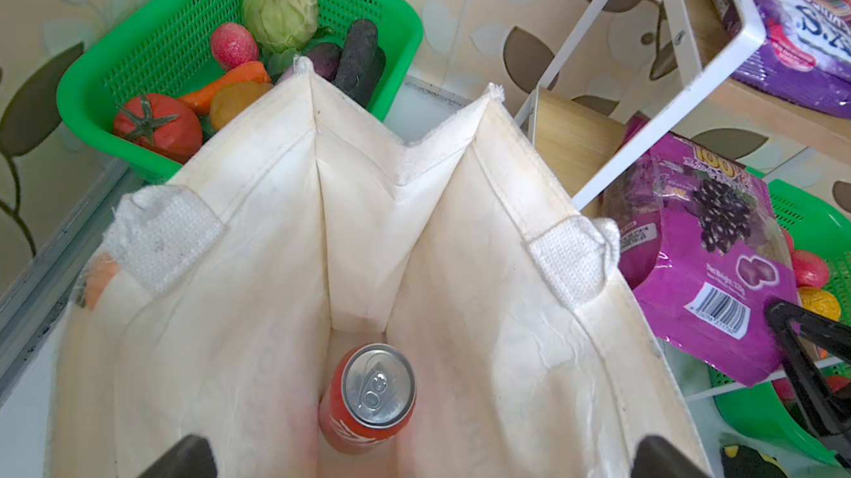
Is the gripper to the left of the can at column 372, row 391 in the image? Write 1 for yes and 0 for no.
0
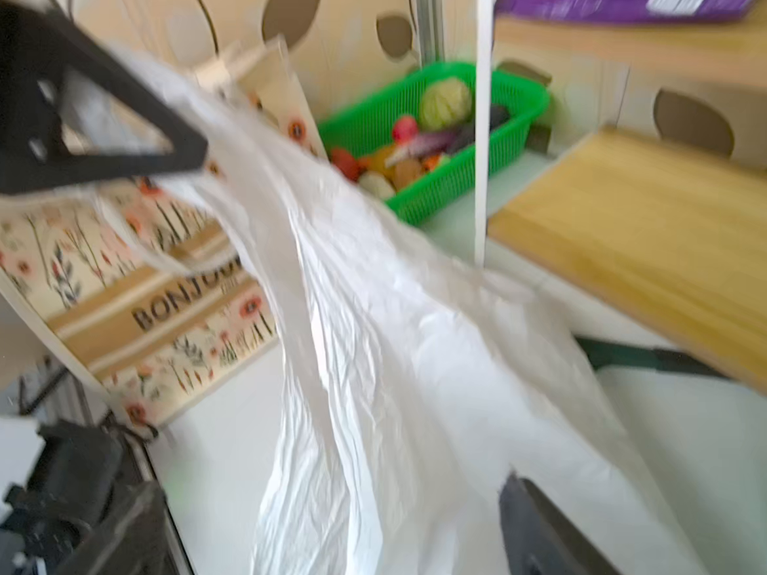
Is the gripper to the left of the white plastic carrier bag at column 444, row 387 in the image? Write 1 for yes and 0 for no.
1
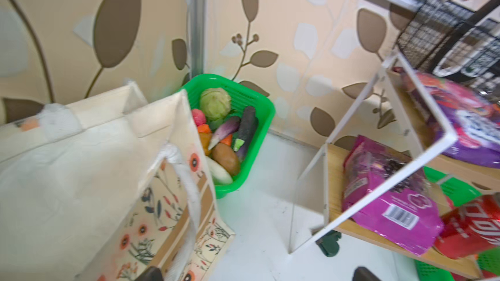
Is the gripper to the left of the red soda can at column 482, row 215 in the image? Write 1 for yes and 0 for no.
1
